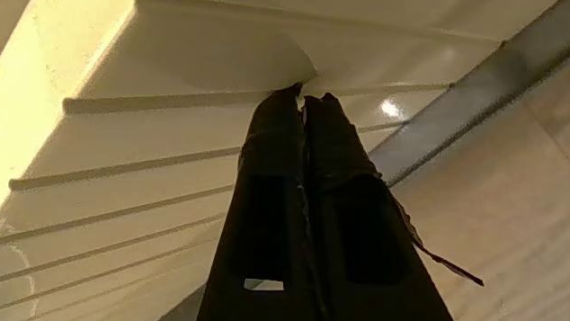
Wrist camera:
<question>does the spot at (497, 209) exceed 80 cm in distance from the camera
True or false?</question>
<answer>false</answer>
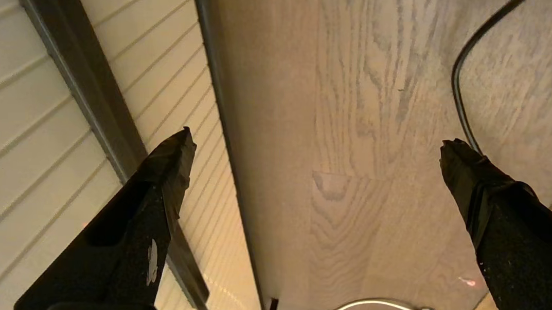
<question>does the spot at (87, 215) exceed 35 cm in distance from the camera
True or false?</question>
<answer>false</answer>
